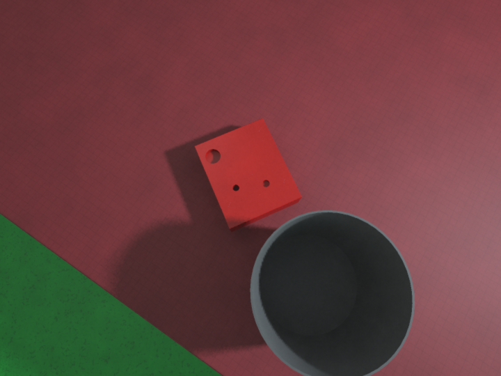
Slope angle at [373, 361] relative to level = 89 degrees
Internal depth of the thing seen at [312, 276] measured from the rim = 108 mm
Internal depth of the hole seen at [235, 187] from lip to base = 14 mm
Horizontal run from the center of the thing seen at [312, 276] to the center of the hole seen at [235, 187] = 139 mm
